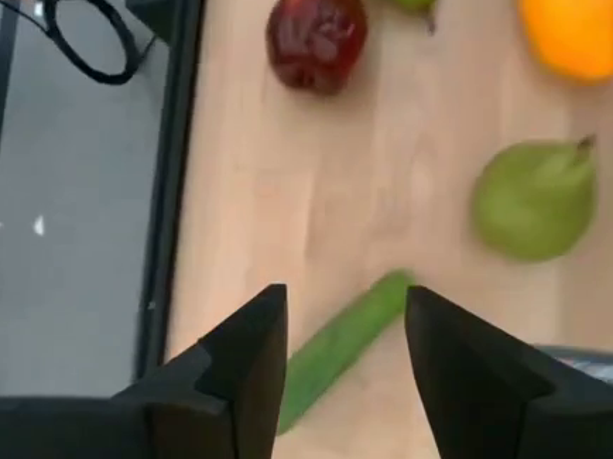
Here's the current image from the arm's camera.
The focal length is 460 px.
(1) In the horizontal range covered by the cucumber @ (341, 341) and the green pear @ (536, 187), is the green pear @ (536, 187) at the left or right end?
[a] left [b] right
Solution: b
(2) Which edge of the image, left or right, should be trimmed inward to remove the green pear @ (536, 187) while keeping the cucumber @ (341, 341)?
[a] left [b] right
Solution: b
